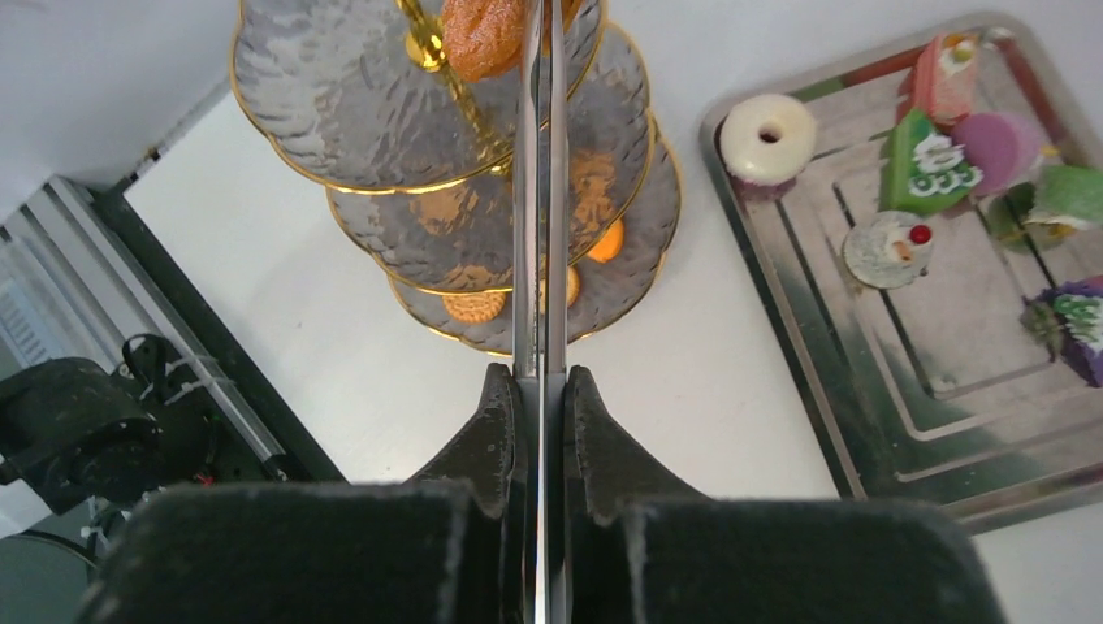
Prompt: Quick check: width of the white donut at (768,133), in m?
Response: Approx. 0.067 metres

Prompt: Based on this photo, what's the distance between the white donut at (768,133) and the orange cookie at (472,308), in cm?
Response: Approx. 26.1 centimetres

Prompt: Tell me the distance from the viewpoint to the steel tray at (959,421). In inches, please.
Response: Approx. 15.0 inches

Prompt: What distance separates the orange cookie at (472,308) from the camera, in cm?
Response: Approx. 42.9 centimetres

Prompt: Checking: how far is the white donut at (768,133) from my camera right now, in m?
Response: Approx. 0.424 metres

